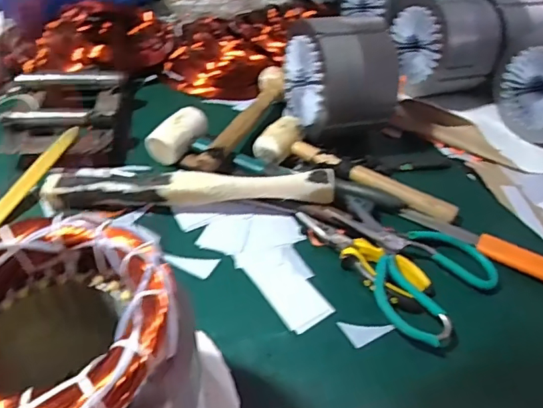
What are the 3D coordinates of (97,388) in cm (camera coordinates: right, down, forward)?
(-8.2, 8.6, 23.6)

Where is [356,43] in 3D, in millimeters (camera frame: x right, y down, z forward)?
(104, -195, 601)

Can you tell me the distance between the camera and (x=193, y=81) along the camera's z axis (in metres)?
0.827

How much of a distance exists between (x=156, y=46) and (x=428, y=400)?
66.3 cm

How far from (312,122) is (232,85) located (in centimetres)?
21.2

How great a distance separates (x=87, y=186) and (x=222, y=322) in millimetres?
221

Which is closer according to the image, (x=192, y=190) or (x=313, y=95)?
(x=192, y=190)

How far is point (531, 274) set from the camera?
526 mm

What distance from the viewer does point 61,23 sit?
30.89 inches

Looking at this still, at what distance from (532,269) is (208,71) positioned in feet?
1.838

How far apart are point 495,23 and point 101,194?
0.628m

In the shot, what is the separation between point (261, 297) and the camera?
1.633 feet

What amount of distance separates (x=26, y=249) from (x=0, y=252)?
0.014 m

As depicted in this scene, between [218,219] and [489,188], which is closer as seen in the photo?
[218,219]

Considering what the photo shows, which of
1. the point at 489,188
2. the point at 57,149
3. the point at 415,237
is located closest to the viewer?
the point at 415,237

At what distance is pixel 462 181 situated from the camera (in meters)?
0.681

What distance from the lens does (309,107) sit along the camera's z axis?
654 millimetres

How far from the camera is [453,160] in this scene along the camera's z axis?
702 millimetres

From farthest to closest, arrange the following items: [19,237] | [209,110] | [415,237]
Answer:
[209,110], [415,237], [19,237]

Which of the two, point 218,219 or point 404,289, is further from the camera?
point 218,219

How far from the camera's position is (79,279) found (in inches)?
12.90

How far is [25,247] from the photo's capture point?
298mm

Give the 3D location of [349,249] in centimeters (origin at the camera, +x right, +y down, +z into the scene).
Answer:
(8.2, 4.8, 52.6)
